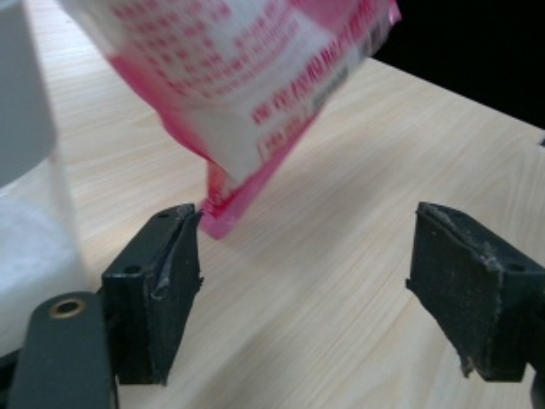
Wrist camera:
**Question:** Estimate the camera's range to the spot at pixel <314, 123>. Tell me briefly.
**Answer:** Roughly 270 millimeters.

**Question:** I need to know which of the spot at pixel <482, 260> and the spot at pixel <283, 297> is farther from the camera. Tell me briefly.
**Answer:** My answer is the spot at pixel <283, 297>.

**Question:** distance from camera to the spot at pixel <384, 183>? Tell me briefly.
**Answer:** Maybe 229 millimeters.

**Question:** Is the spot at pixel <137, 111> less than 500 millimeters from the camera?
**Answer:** Yes.

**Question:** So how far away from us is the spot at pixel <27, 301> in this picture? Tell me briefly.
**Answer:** I'd estimate 107 millimeters.

